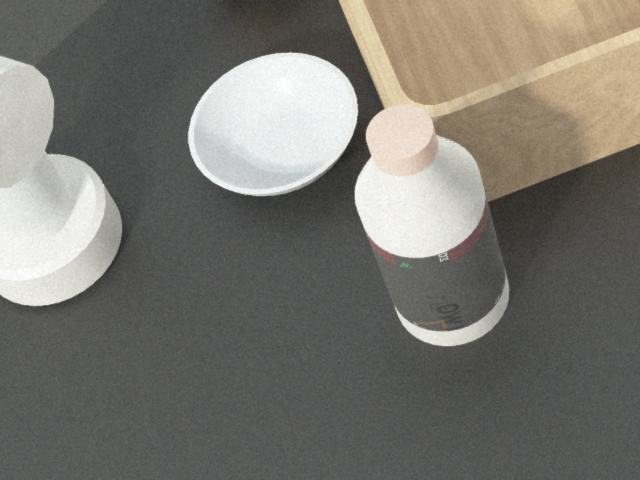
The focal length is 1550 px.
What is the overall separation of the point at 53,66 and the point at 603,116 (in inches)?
13.71

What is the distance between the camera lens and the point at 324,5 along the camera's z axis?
924 millimetres

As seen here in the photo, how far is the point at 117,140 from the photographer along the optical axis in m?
0.904

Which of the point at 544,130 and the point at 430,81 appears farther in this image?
the point at 430,81

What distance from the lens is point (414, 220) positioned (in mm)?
694

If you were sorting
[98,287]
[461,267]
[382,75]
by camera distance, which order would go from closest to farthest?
[461,267] → [382,75] → [98,287]

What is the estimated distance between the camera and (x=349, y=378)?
0.783 meters

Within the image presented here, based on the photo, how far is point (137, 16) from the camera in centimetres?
95.5

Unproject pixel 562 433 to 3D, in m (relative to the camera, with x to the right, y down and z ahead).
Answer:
(0.116, 0.092, 0.740)

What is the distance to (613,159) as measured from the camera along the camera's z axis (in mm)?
817

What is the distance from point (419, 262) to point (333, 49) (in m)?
0.228

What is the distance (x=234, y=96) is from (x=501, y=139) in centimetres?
17.4

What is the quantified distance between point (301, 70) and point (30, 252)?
18.3 cm

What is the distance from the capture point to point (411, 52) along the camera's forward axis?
884 millimetres

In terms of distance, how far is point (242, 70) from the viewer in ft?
2.879

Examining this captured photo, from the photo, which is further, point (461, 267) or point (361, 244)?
point (361, 244)

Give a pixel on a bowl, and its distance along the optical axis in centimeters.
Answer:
[273,124], 87.8 centimeters

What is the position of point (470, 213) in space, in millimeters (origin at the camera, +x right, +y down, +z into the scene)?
(68, -12, 702)
